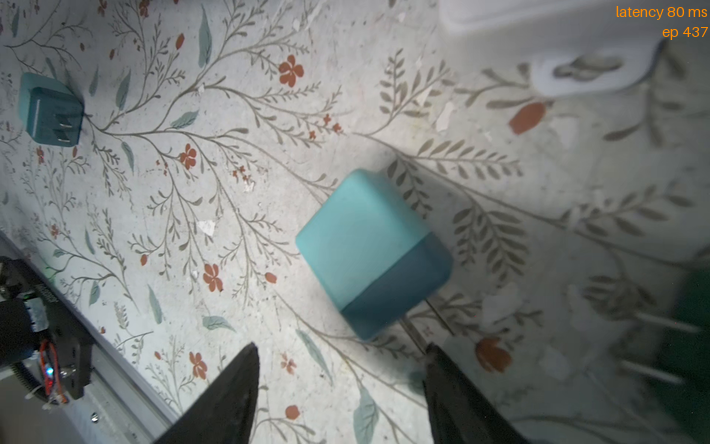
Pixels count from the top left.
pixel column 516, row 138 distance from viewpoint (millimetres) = 85
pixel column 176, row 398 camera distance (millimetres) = 188
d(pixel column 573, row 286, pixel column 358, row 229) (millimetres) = 73
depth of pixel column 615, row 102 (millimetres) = 74
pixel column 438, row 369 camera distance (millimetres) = 80
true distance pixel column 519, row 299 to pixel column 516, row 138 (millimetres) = 53
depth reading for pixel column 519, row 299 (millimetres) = 88
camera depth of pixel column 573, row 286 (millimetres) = 81
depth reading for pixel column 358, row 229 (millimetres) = 83
